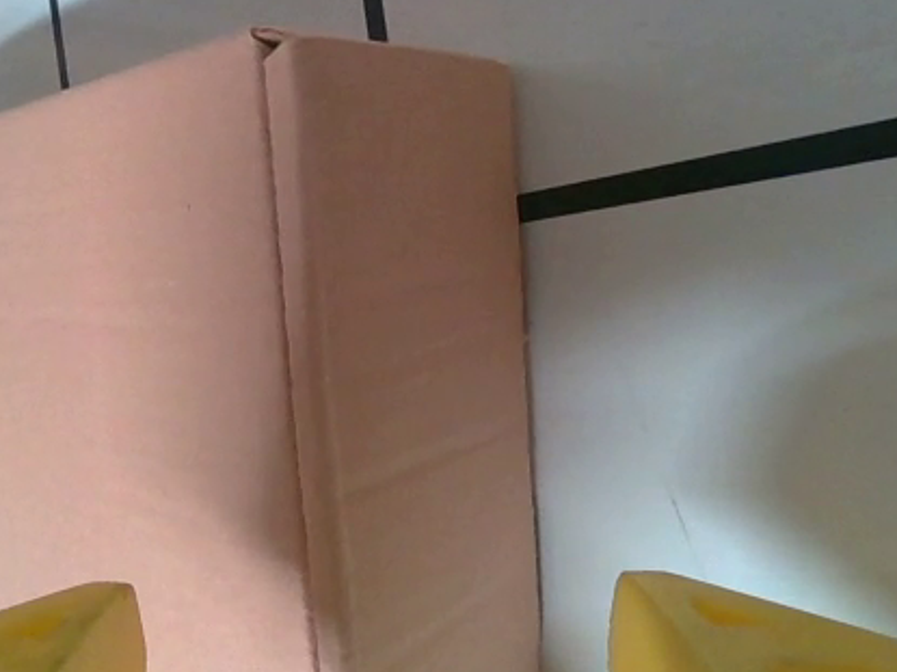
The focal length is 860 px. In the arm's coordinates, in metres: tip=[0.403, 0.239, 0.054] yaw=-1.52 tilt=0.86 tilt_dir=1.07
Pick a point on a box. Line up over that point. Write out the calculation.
Box: at (139, 407)
Going straight down, the gripper lands at: (420, 600)
Error right in the picture ≈ -0.039 m
Error up in the picture ≈ 0.020 m
Picture right, in the arm's axes = (cos(yaw), sin(yaw)) = (cos(-1.52), sin(-1.52)) = (0.051, -0.999)
Picture up, in the arm's axes = (-sin(yaw), cos(yaw)) = (0.999, 0.051)
Move = error right · picture right + error up · picture up = -0.039 · (0.051, -0.999) + 0.020 · (0.999, 0.051) = (0.018, 0.040) m
Target = tip + move = (0.403, 0.239) + (0.018, 0.040) = (0.421, 0.279) m
Distance to move = √(0.018² + 0.040²) = 0.044 m
Lined up already (within 0.02 m)? 0.044 ≥ 0.02, so no
